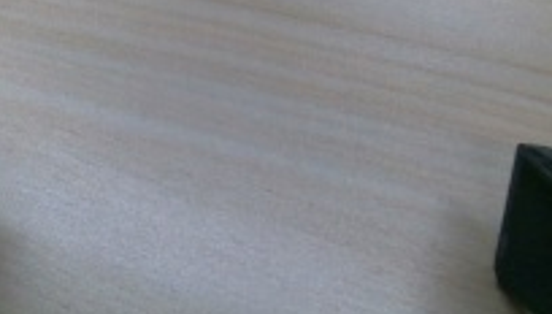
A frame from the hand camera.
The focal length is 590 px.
<question>Give the depth of the point at [12, 285] relative to the camera.</question>
<answer>Approx. 10.2 cm.</answer>
<question>I'd like to know which is nearer the camera: the point at [144, 309] or the point at [204, 55].</question>
<answer>The point at [144, 309].</answer>
<question>If I'm looking through this camera, how far away is the point at [464, 131]?</question>
<answer>Approx. 12.9 cm.</answer>
<question>Along the viewing direction, how far away is the point at [477, 131]?</question>
<answer>Approx. 12.9 cm.</answer>
<question>How far does the point at [499, 285] lie from the point of view of this shot?</question>
<answer>Approx. 11.6 cm.</answer>
